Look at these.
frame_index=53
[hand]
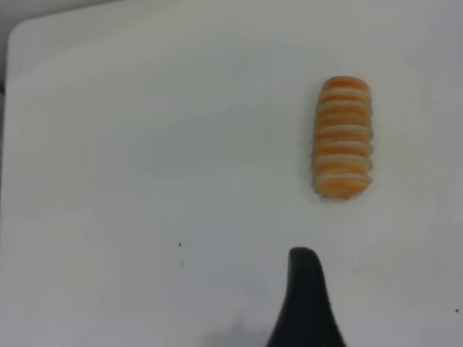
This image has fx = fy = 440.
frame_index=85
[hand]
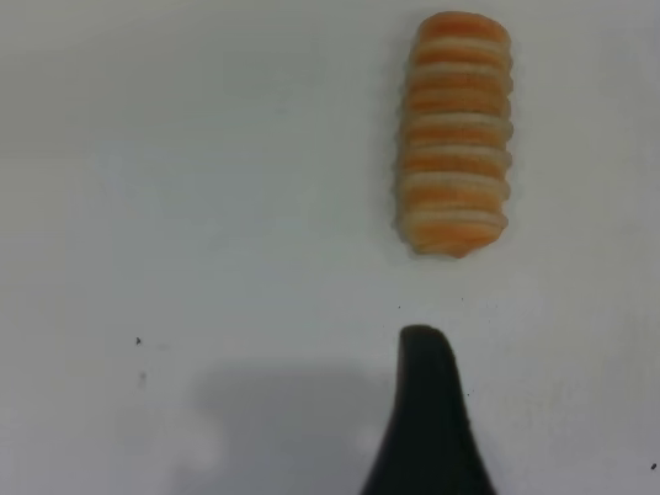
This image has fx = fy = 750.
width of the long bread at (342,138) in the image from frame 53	6 centimetres
